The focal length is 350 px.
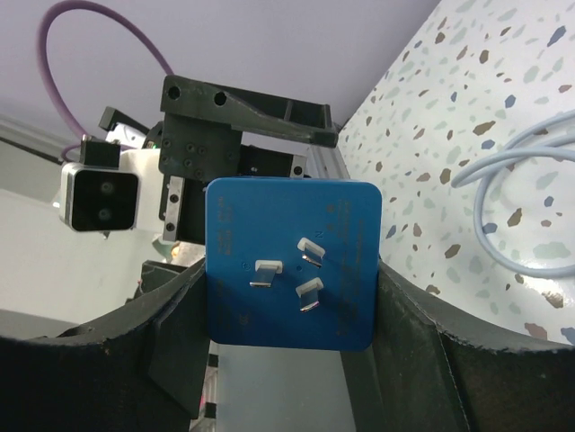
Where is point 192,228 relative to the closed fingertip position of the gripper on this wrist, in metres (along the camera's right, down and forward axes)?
(-0.070, -0.013, 0.099)

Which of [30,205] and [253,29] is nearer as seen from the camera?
[253,29]

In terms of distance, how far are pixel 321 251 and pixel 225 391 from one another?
71.6cm

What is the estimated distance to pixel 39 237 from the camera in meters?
2.21

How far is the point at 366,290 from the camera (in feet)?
0.40

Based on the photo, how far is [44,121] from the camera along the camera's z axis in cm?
68.7

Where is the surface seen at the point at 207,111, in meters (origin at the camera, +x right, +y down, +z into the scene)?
(-0.049, -0.062, 0.199)

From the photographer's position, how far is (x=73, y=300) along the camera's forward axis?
2.21 metres

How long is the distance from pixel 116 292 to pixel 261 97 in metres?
2.47

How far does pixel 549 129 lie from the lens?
1.097 ft

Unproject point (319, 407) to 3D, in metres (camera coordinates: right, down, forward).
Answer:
(0.033, 0.248, 0.468)

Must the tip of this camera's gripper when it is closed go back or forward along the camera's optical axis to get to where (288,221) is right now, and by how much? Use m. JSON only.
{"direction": "back", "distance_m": 0.032}

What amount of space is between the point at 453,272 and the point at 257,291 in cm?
31.1

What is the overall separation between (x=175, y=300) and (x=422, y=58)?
0.58 meters

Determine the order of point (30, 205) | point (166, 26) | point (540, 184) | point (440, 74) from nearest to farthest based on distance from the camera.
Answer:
point (540, 184) < point (440, 74) < point (166, 26) < point (30, 205)

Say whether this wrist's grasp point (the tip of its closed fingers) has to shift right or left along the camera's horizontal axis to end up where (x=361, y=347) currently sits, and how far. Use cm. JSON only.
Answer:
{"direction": "right", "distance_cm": 2.5}

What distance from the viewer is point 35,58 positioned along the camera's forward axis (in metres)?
0.61

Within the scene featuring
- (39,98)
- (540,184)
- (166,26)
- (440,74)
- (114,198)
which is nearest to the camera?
(114,198)

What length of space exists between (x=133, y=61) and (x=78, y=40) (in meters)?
0.09

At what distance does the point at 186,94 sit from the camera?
20.2 cm

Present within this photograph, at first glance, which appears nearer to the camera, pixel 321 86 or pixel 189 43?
pixel 189 43

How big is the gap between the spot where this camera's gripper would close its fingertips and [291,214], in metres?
0.04

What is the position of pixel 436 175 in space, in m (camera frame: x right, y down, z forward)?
(0.176, -0.057, 0.439)

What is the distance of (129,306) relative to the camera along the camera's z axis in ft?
0.30

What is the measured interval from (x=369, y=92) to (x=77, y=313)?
7.505ft

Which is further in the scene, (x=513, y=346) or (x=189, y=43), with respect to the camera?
(x=189, y=43)

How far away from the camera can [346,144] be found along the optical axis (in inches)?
26.09
